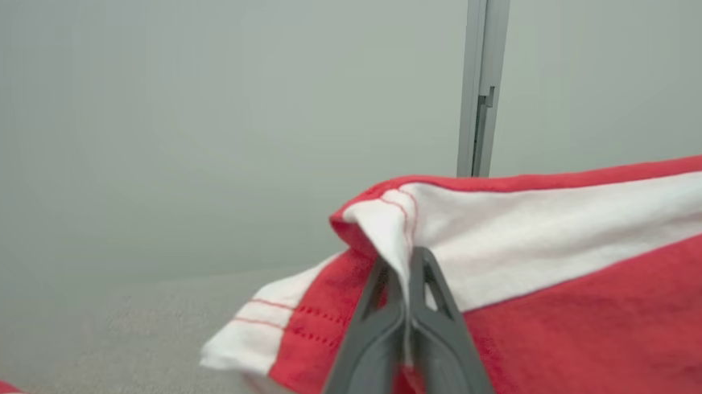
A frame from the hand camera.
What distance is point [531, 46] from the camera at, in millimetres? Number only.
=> 621
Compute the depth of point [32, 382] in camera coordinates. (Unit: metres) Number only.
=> 0.291
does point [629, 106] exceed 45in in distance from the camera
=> No
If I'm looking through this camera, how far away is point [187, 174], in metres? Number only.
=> 0.634
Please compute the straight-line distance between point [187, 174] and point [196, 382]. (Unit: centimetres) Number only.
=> 41.6
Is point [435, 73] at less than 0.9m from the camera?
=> Yes
